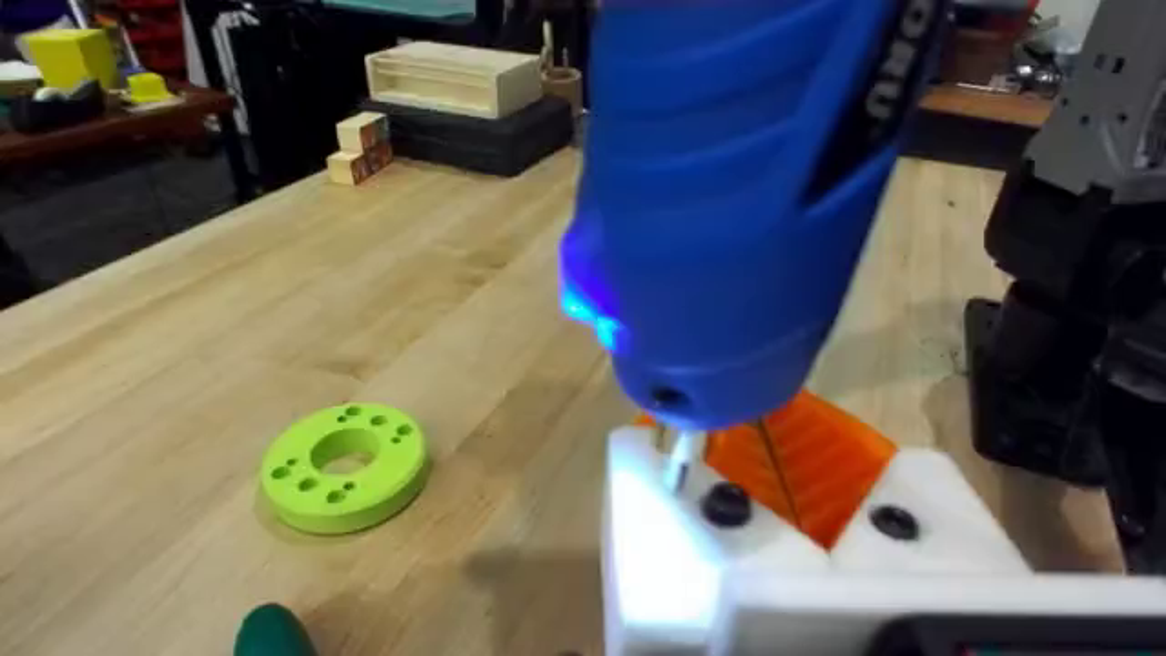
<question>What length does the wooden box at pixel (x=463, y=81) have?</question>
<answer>21.7cm</answer>
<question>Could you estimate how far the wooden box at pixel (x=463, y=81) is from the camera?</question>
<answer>77.0cm</answer>
